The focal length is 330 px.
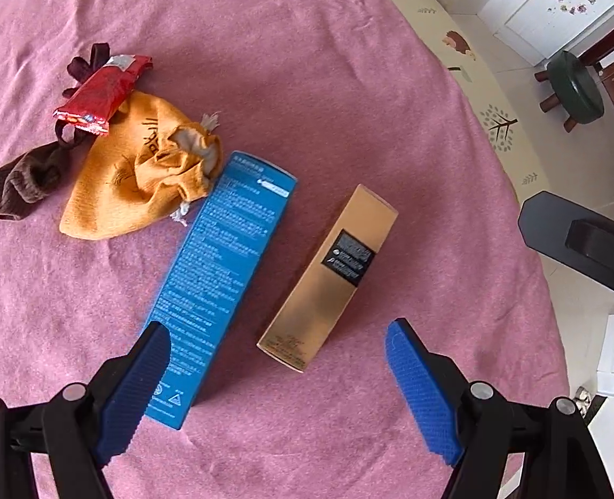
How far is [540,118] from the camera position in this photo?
3.571 feet

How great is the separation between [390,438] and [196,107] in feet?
1.039

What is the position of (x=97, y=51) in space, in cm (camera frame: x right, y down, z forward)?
(-17.8, -17.2, 20.3)

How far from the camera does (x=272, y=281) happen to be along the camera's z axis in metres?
0.235

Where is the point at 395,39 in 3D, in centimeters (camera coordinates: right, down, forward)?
(10.5, -23.3, 30.6)

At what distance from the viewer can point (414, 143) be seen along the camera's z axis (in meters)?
0.280

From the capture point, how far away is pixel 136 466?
196 millimetres

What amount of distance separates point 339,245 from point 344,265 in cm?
1.3

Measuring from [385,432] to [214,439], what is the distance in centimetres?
13.5

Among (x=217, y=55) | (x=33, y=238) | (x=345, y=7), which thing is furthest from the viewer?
(x=345, y=7)

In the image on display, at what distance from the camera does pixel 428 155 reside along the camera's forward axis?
0.923 feet

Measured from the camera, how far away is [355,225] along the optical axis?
0.214 metres

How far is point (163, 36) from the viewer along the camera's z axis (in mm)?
245

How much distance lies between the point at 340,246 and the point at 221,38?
226 millimetres

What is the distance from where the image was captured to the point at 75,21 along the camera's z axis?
0.225m

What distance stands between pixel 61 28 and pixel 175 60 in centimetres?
16.8

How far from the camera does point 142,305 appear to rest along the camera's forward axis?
21.3 centimetres

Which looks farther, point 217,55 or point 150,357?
point 217,55

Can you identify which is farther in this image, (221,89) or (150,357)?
(221,89)

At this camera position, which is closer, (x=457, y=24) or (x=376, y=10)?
(x=376, y=10)

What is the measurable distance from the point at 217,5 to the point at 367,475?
1.521 ft

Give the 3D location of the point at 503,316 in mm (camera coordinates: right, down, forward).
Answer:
(190, 64, 271)

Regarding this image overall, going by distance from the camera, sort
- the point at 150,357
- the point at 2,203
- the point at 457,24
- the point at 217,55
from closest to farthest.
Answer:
the point at 150,357 → the point at 2,203 → the point at 217,55 → the point at 457,24
